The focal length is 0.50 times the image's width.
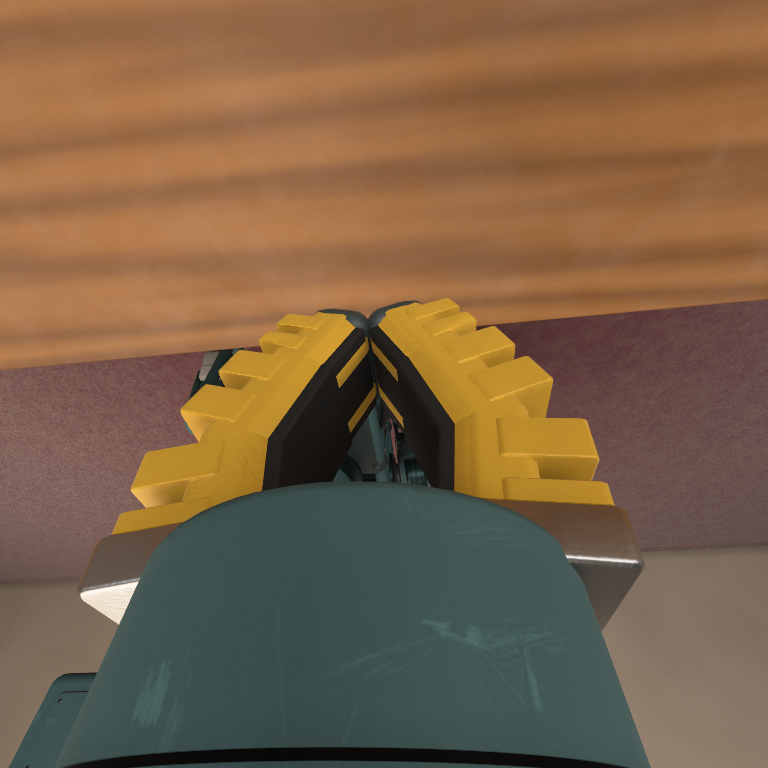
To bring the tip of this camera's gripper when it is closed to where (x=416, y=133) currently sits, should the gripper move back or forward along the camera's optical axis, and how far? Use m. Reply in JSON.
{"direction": "forward", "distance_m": 0.051}

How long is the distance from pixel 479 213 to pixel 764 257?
149 millimetres

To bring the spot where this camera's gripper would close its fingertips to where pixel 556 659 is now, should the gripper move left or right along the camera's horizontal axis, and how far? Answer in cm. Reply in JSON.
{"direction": "right", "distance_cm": 1.9}

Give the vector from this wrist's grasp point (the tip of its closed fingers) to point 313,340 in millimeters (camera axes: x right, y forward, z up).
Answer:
(-15, -16, 7)

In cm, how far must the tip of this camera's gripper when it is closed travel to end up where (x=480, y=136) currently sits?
12.1

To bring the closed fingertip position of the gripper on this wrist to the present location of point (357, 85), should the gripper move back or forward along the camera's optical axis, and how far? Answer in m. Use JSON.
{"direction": "forward", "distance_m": 0.040}

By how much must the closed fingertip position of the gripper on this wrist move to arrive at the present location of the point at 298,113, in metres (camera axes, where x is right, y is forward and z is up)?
(-0.032, 0.046, 0.106)

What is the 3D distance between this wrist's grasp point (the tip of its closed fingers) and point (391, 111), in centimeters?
11.6

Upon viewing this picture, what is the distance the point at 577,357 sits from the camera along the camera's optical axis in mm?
1193

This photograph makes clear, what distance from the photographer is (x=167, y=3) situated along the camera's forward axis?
14.3 centimetres

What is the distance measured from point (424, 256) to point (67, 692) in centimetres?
53.8

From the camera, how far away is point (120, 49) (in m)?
0.151

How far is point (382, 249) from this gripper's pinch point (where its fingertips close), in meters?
0.104

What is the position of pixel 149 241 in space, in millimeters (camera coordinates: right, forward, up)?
(-116, 199, 71)

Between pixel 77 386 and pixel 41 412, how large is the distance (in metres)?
0.214

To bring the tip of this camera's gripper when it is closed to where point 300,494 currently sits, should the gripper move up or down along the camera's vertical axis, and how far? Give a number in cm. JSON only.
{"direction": "down", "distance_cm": 1.7}

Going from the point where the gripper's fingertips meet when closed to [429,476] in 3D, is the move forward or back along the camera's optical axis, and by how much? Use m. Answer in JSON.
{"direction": "back", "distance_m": 0.019}

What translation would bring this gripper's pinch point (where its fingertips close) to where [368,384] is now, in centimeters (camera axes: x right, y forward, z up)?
(-0.2, 0.0, -0.5)

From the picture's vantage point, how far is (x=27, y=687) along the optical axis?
1.820 meters

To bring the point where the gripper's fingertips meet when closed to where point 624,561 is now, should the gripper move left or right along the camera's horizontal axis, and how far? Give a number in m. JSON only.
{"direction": "right", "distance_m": 0.034}
